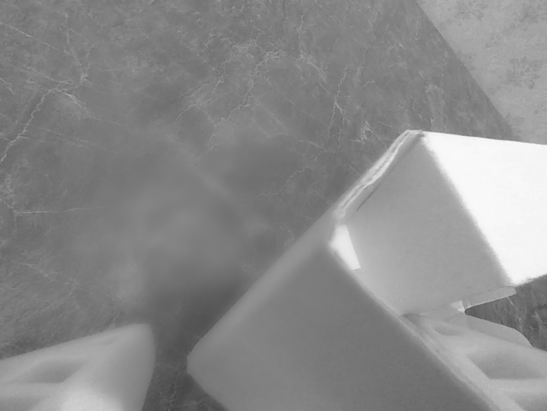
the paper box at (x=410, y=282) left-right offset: Right by 3 centimeters.
